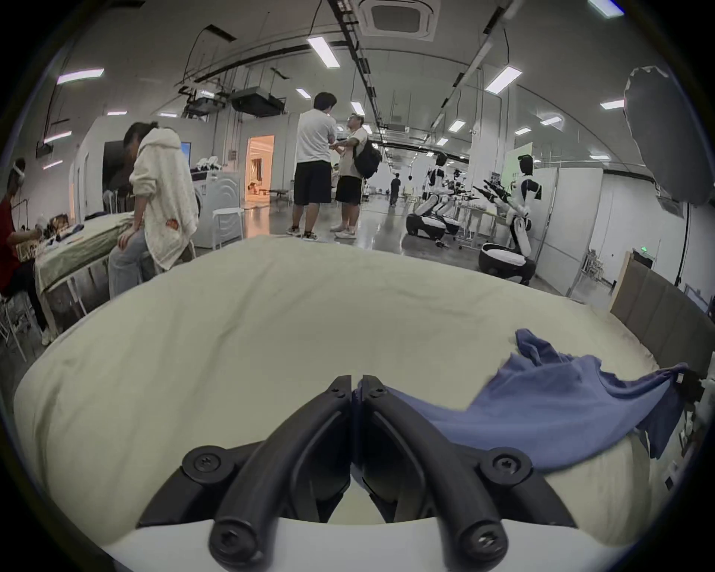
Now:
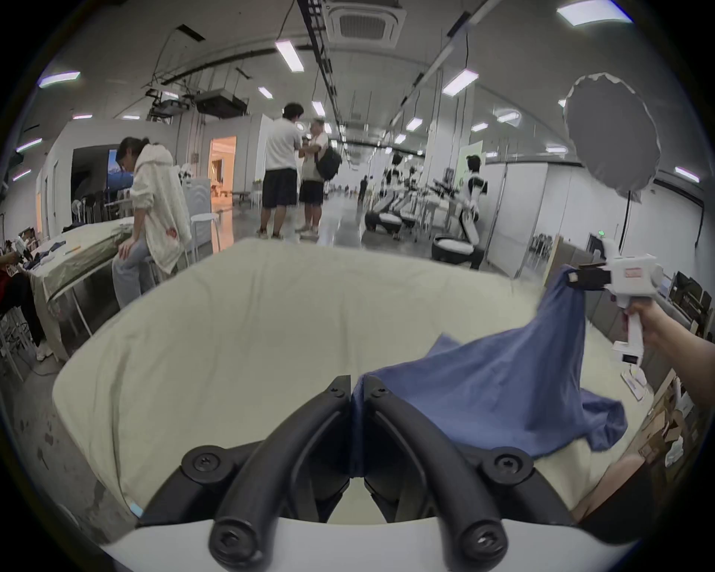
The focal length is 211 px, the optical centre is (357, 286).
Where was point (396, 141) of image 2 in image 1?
[438, 144]
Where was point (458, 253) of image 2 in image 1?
[509, 265]
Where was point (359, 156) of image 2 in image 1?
[400, 160]
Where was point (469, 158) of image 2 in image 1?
[522, 158]
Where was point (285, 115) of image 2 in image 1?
[316, 106]
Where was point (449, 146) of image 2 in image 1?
[494, 149]
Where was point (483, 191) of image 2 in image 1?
[537, 196]
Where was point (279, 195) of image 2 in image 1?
[311, 191]
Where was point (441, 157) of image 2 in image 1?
[486, 162]
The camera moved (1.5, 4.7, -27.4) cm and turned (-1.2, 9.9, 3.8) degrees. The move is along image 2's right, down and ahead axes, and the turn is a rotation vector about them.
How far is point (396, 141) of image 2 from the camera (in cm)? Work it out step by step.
Match in image 1: (438, 144)
Lens distortion: too large to triangulate
Depth by eye ≈ 707.8 cm
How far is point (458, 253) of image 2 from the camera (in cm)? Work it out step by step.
Match in image 1: (509, 265)
Lens distortion: too large to triangulate
Depth by eye ≈ 252.3 cm
